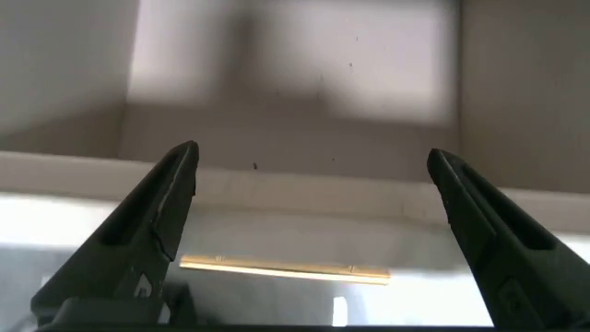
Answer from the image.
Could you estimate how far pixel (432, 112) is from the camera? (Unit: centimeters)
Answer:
Pixel (432, 112) sits about 27.5 cm away.
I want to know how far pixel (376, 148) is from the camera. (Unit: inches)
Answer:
It's about 10.7 in away.
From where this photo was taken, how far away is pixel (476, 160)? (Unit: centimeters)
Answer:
Somewhere near 24.6 cm.
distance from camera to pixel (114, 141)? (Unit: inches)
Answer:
Depth: 10.3 in.
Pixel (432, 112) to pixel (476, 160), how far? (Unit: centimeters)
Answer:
Roughly 5.8 cm in a straight line.
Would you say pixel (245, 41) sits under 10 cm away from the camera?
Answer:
nope
